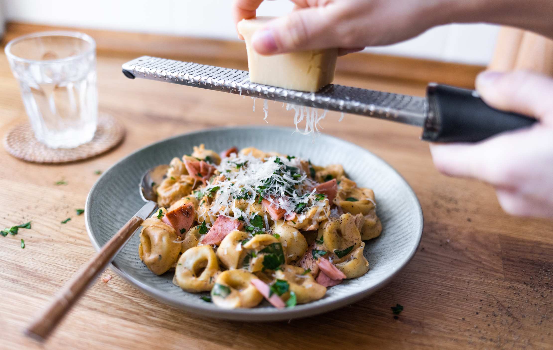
depth of the microplane grater at x=401, y=108
Roughly is fine. Write numbers in words.

thirty-six centimetres

farther from camera: the pile of grated cheese at x=260, y=188 than the woven coaster at x=43, y=154? Reply YES or NO.

NO

Could you figure out which of the metal spoon at x=98, y=261 and the tortellini pasta at x=258, y=227 is farther away?

the tortellini pasta

Can you measure the tortellini pasta at x=258, y=227 to the metal spoon at x=98, y=261? Roughly is fine. Write numbers in words.

twelve centimetres

camera distance: the point at x=393, y=112 less than the point at x=21, y=160? Reply YES or NO.

YES

Along the viewing direction, how far away is the point at x=46, y=173? Roughly is fine. Write numbers in words.

fifty-three centimetres

